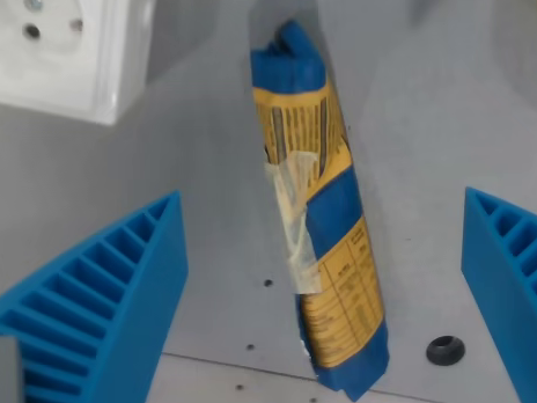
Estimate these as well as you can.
How much length does the blue bag at column 314, row 212 have? Round it. Don't use digits.

Fifteen centimetres

Which has more distance from the camera: the white wall socket at column 41, row 7 or the grey table at column 434, row 129?

The grey table

